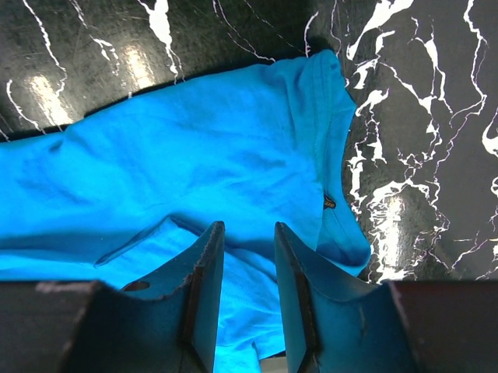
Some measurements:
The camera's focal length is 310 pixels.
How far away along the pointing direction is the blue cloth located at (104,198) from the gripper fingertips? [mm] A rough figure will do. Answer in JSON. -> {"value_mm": 63}
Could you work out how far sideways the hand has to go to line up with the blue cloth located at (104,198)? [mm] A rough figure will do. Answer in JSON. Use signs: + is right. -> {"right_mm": -111}
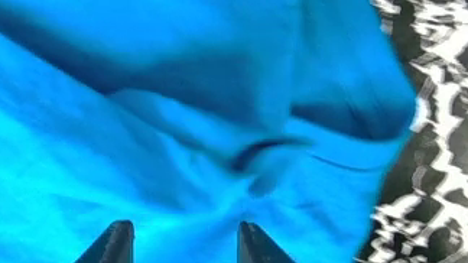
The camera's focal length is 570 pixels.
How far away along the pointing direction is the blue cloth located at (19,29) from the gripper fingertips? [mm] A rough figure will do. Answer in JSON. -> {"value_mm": 86}
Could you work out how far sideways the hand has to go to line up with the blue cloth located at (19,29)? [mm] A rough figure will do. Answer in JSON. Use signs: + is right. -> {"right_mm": -59}
